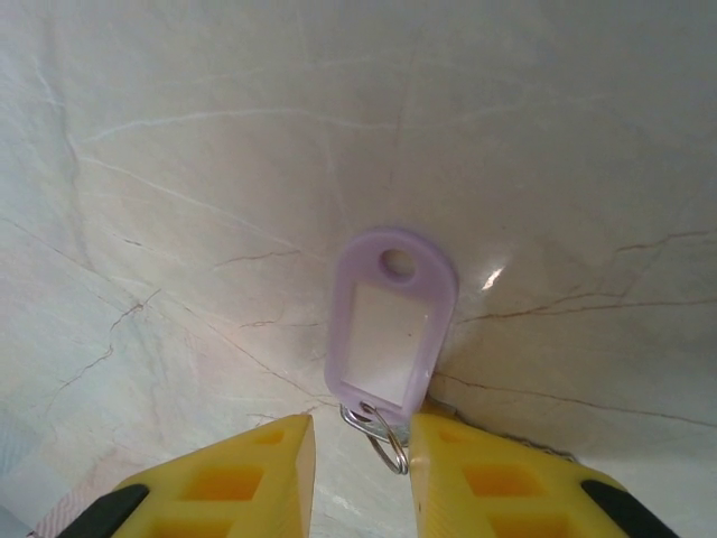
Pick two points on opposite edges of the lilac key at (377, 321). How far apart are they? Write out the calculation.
Physical size ≈ 2.3 cm
Opposite edges: (331, 307), (443, 341)
Size in pixels = √((443 - 331)² + (341 - 307)²) = 117 px
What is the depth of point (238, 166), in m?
0.08
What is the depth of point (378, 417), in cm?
10.4
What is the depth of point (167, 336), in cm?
12.4
